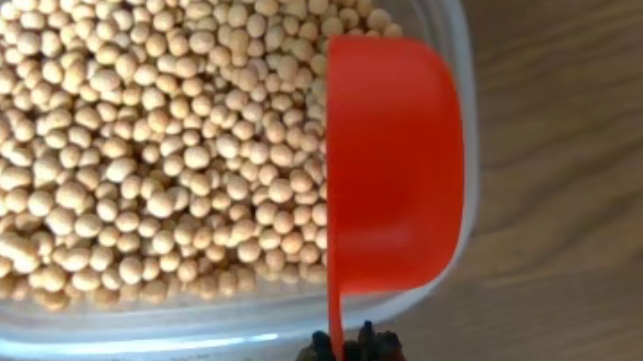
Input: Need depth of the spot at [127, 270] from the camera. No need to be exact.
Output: ~16 centimetres
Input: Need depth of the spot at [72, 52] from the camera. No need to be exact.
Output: ~17 centimetres
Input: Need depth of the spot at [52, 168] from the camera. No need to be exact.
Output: ~16 centimetres
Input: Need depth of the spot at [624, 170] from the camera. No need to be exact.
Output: ~24 centimetres
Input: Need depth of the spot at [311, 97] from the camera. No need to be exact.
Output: ~18 centimetres
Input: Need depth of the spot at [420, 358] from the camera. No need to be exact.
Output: ~24 centimetres
